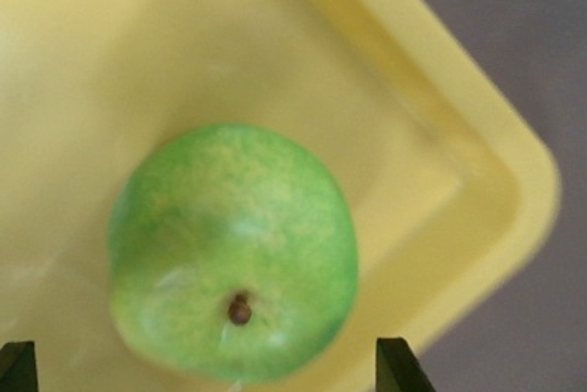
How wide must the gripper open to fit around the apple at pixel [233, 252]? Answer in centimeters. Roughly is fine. About 8 cm, judging by the image.
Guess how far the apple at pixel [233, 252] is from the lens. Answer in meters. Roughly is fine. That's 0.16 m.
